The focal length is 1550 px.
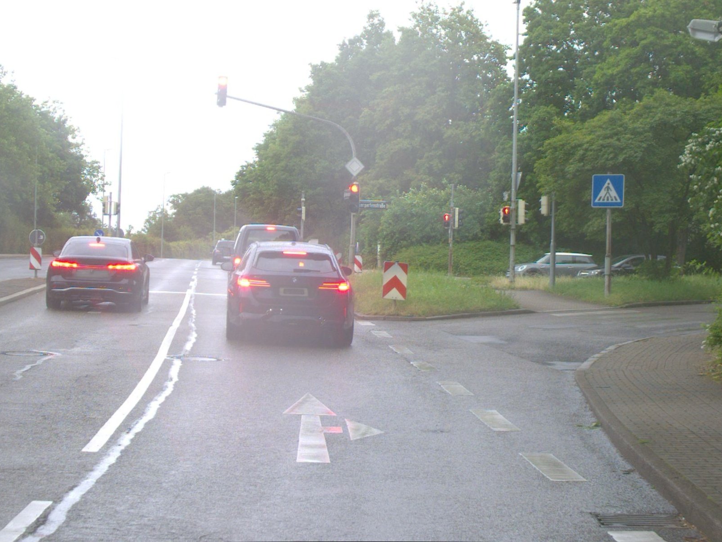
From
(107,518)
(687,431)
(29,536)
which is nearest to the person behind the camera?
(29,536)

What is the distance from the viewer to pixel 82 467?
34.6 feet

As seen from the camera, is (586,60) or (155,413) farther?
(586,60)

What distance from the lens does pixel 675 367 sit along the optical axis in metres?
20.5

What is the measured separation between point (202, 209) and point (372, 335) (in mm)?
4643

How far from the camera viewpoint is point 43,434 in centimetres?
1213

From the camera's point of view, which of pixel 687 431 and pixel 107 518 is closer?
pixel 107 518

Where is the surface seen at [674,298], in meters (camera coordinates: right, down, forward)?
(8.10, 0.71, 39.97)

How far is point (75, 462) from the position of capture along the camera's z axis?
10.7m

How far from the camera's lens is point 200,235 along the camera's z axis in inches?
872

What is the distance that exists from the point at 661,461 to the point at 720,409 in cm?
397

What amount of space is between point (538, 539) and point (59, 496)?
2975mm

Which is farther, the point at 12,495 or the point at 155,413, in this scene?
the point at 155,413

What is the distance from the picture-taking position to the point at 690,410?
14.9 metres

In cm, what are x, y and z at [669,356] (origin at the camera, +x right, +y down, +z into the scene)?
(443, 122, 2224)

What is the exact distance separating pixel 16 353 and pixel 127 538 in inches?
461

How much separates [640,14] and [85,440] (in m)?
64.2

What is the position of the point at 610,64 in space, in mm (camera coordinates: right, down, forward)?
(11327, -9304, 70179)

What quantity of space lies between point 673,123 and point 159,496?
34.2m

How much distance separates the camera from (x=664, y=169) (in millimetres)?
41847

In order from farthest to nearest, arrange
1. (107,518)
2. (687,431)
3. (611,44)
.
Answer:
(611,44) → (687,431) → (107,518)

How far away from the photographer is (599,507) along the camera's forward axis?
958 centimetres

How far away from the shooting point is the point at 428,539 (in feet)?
27.4
